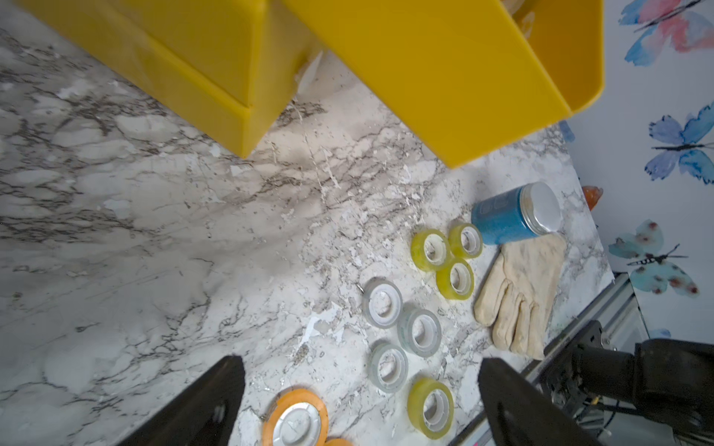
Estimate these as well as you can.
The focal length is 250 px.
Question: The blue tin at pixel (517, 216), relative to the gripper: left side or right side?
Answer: Looks like right.

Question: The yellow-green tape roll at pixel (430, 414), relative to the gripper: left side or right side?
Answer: Looks like right.

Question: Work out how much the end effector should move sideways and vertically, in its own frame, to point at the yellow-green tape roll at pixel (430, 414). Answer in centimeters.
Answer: It's 7.6 centimeters right and 20.4 centimeters down.

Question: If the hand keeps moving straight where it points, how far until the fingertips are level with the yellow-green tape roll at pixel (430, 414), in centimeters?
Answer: 9.4 centimeters along the approach axis.

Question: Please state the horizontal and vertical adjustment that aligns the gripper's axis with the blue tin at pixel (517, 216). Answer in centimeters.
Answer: Shift 19.2 centimeters right and 3.8 centimeters down.

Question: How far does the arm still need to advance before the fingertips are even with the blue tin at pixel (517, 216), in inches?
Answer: Looks like 8.5 inches.

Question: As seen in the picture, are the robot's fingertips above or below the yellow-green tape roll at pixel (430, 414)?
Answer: The robot's fingertips appear above the yellow-green tape roll at pixel (430, 414) in the picture.

